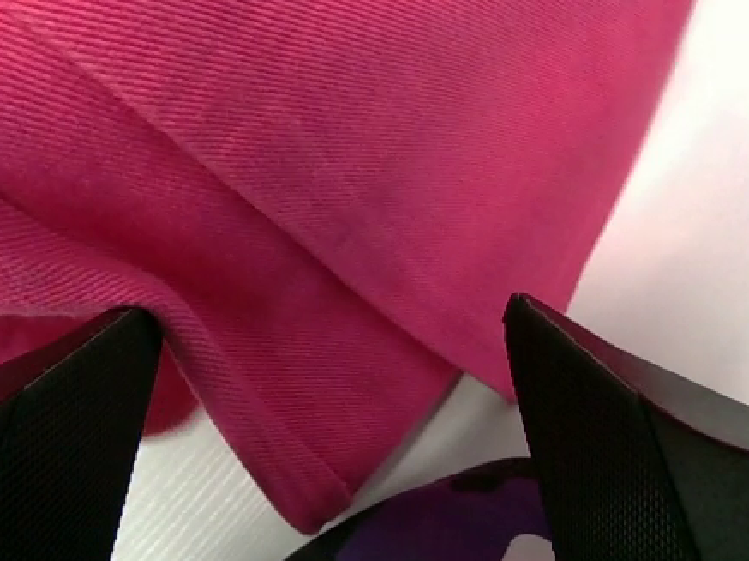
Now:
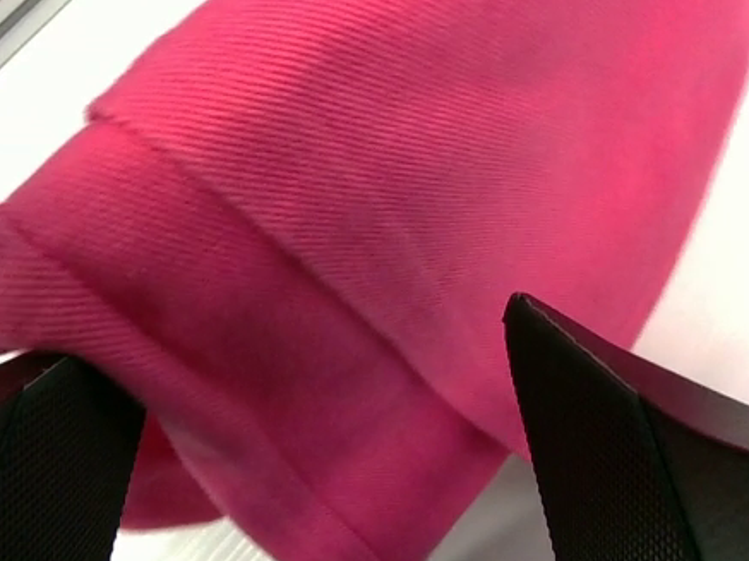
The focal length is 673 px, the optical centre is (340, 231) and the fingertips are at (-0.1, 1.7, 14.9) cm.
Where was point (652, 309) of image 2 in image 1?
[603, 227]
